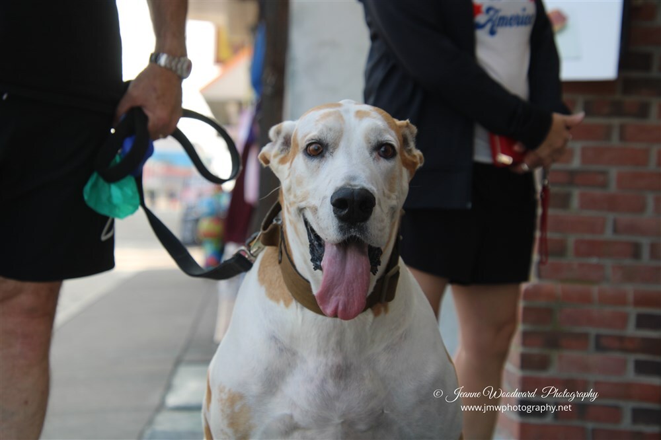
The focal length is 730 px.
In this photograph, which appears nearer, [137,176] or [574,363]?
[137,176]

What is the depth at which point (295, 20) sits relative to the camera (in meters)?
4.66

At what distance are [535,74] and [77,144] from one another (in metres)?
1.75

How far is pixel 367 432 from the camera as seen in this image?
6.92 ft

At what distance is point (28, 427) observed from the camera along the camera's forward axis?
2.21 meters

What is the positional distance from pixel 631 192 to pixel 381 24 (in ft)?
5.64

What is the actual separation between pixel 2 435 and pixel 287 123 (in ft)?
4.18

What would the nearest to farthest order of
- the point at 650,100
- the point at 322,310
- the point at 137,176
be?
the point at 322,310, the point at 137,176, the point at 650,100

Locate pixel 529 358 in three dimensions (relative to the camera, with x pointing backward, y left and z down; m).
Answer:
(-3.61, -0.99, 0.68)

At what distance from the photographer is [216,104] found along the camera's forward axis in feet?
42.7

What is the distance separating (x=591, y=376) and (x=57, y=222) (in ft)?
8.66

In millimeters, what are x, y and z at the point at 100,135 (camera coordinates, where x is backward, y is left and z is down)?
(-2359, 742, -274)

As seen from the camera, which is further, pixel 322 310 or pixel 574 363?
pixel 574 363

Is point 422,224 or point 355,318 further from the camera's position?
point 422,224

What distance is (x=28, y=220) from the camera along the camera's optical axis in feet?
7.14

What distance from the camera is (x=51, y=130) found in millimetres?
2193

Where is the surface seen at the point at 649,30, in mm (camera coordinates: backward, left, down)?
(-3594, -1569, -931)

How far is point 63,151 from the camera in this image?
2230mm

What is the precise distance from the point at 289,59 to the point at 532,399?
254cm

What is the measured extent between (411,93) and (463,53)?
24 cm

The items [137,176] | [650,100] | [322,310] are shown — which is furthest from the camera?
[650,100]

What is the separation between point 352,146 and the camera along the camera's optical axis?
83.4 inches

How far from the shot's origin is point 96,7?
229 cm
